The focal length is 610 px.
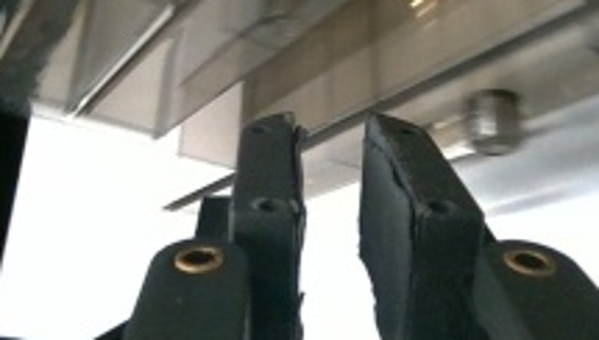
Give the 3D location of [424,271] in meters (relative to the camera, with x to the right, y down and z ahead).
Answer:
(0.015, 0.012, 0.074)

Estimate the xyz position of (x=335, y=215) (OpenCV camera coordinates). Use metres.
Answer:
(0.011, 0.014, 0.187)

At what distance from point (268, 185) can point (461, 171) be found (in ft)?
0.270

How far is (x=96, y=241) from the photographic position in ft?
1.245

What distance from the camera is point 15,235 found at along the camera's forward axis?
60.7cm

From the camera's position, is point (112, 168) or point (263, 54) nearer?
point (263, 54)

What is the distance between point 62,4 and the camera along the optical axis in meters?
0.140

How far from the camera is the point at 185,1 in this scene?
13.8 cm

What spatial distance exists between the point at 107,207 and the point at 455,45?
277mm

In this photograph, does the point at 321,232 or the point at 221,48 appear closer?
the point at 221,48

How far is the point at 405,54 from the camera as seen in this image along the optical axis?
0.564 feet

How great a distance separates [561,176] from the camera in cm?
12.8

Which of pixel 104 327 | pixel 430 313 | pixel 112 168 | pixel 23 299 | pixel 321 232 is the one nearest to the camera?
pixel 430 313

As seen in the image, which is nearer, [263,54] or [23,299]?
[263,54]

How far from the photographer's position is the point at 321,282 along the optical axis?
186 millimetres

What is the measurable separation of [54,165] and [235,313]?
1.692 ft

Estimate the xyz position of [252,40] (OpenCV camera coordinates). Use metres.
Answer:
(-0.012, -0.034, 0.156)

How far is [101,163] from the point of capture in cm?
40.5

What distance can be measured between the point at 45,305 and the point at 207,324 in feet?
1.436

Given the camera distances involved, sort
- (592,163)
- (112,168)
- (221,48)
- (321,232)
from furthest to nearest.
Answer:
(112,168)
(321,232)
(221,48)
(592,163)

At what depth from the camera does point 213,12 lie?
5.60 inches

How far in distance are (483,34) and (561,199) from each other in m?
0.046

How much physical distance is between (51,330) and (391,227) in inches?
15.58
